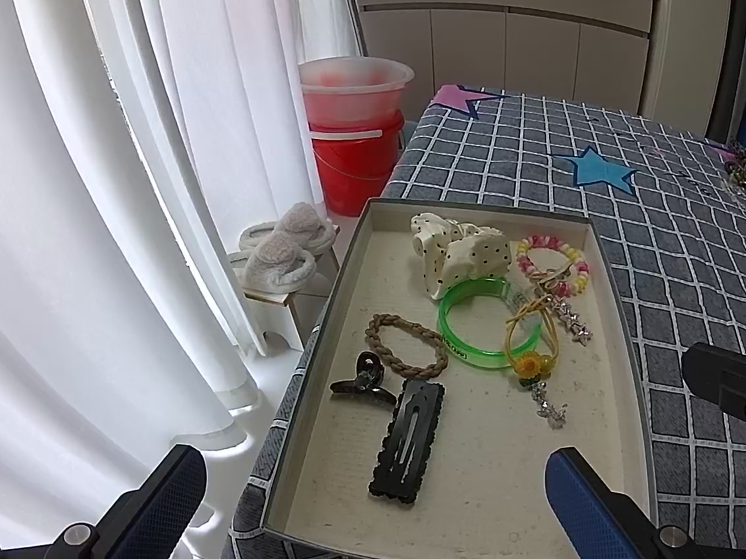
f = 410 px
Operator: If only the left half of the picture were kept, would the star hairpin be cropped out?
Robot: yes
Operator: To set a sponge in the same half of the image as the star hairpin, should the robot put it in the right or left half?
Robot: right
